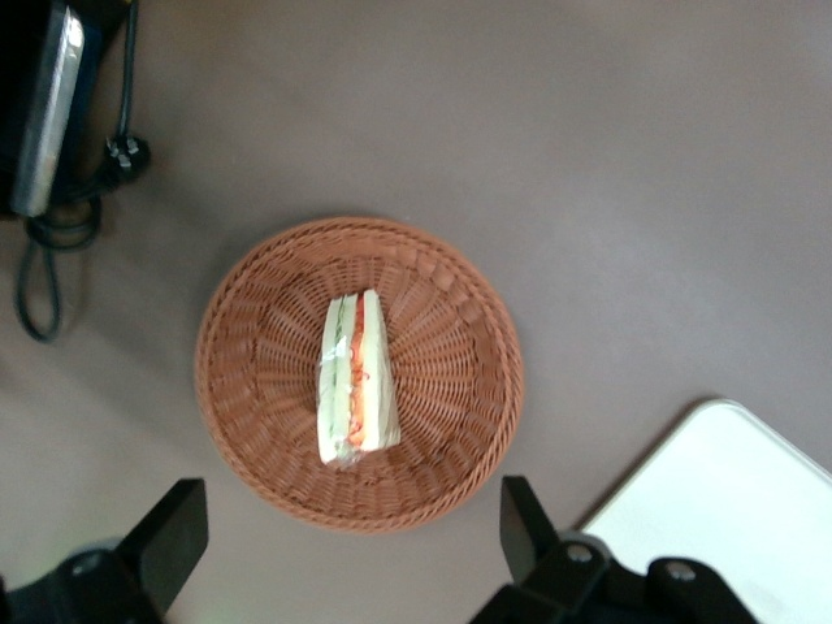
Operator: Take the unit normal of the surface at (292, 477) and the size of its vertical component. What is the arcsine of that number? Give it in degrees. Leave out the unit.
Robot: 43
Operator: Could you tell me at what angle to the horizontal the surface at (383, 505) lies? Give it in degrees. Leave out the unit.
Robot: 51
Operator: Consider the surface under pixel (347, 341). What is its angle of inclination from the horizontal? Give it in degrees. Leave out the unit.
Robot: 50
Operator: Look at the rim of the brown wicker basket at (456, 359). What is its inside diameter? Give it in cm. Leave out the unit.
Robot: 27.6
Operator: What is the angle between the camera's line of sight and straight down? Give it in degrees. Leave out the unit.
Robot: 11
